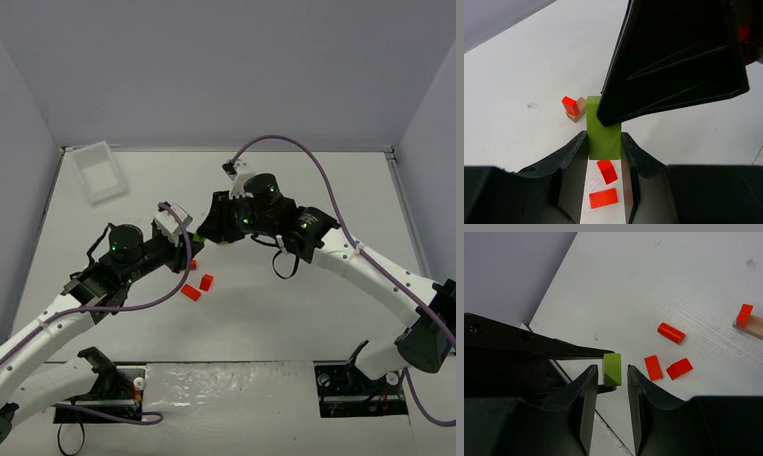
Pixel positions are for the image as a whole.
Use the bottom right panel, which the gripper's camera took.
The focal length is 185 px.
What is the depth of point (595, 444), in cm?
45.1
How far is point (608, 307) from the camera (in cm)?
47.7
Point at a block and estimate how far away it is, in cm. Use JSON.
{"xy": [653, 367], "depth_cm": 38.6}
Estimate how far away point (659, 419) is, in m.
0.046
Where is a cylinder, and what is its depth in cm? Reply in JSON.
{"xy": [671, 333], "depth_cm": 36.5}
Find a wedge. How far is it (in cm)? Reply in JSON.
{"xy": [679, 368], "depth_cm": 34.7}
